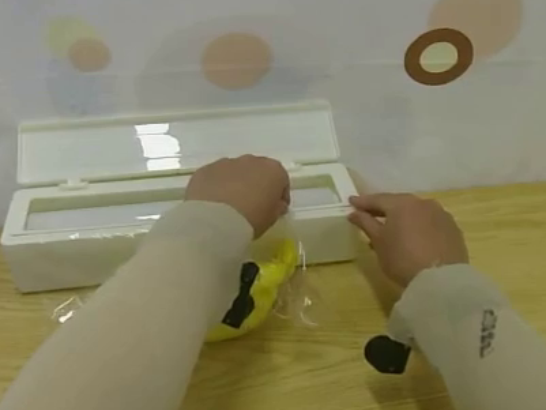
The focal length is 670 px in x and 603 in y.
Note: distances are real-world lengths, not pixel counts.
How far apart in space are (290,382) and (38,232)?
0.27m

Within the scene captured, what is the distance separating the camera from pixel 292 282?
2.061ft

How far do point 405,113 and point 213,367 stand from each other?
36.1 centimetres

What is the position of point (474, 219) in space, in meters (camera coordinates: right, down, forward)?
(0.219, 0.016, 0.748)

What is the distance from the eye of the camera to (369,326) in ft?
2.08

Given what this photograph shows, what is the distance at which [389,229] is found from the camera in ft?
1.92

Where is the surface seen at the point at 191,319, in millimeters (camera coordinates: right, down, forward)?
(-51, 77, 430)

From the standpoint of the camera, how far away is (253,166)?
1.896ft

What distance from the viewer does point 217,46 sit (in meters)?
0.67

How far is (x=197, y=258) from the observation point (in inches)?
17.71

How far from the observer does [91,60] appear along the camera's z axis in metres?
0.65

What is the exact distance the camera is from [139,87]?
687 mm

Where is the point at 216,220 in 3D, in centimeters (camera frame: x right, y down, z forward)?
(-4.0, 1.2, 48.3)

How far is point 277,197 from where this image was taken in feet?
1.87
